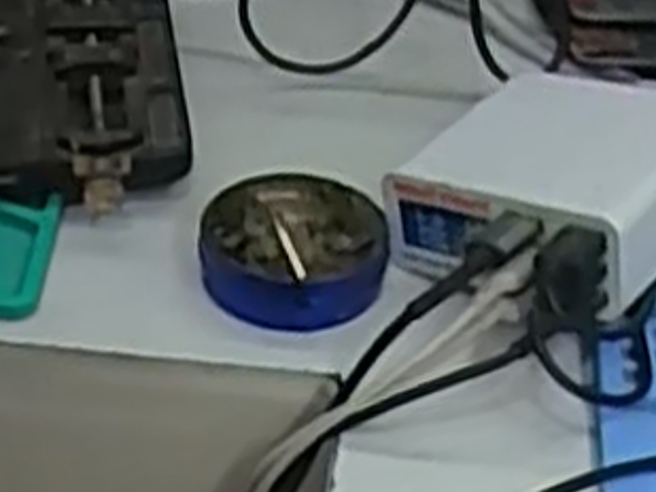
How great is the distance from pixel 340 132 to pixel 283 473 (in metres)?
0.185

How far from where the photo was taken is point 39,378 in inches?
18.68

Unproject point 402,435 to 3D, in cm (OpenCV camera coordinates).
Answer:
(2.2, 5.7, 45.0)

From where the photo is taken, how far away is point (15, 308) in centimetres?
47.3

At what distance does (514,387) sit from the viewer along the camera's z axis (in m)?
0.466

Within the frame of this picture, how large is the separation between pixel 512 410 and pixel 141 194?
0.158 meters

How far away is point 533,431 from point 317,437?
67 mm

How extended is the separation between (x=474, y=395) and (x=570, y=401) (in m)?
0.029

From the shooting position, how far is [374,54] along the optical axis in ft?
1.993

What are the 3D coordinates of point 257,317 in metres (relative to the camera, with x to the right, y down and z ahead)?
(-0.023, 0.023, 0.483)

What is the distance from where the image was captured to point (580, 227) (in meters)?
0.460

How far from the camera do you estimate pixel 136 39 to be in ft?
1.869

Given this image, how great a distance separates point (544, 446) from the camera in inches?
17.96

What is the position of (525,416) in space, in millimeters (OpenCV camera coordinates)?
(60, 52, 462)

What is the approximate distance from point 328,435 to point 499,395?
0.187 ft

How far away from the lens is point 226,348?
1.551 feet

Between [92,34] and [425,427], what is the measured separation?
0.218 m

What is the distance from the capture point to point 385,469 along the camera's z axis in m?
0.443
